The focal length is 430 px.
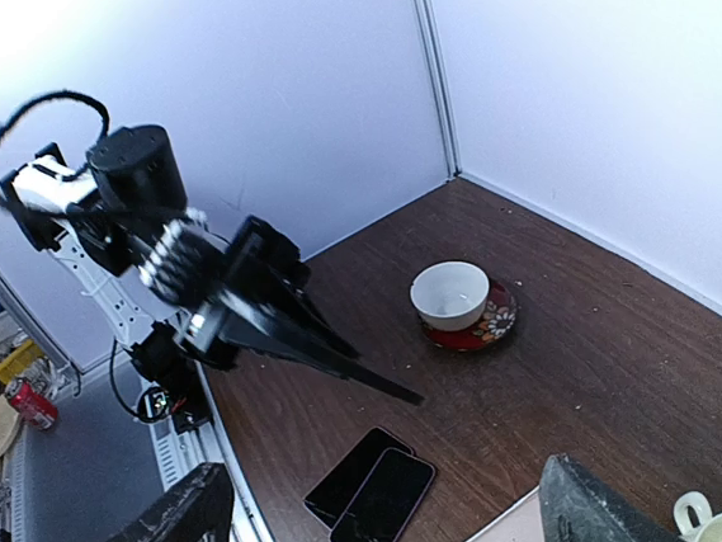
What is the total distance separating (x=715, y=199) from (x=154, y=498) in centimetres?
93.8

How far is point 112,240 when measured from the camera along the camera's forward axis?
0.309 metres

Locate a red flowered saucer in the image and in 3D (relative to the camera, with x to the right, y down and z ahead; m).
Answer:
[489, 324], at (0.193, 0.081, 0.628)

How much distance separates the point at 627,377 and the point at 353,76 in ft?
2.415

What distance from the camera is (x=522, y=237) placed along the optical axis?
0.773 metres

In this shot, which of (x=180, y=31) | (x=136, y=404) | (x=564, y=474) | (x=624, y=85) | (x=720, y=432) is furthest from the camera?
(x=136, y=404)

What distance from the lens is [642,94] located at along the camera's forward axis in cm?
50.5

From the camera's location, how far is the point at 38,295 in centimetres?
68.2

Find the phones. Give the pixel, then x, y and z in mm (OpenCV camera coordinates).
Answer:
(374, 495), at (15, 274, 477)

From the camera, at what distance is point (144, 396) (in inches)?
27.47

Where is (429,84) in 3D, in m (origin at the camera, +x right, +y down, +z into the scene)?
(0.155, -0.427, 0.915)

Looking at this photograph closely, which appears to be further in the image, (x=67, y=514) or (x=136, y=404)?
(x=136, y=404)

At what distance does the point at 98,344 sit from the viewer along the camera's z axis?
79.2 cm

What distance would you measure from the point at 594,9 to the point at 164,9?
690mm

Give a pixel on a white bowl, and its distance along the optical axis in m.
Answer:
(448,293), 0.670 m

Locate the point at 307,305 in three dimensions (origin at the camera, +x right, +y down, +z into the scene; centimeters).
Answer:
(-3.6, 2.3, 28.7)

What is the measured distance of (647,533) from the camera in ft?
0.176

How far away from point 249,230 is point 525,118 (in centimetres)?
67.9

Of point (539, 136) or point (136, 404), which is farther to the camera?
point (539, 136)

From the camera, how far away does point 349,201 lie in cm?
95.1
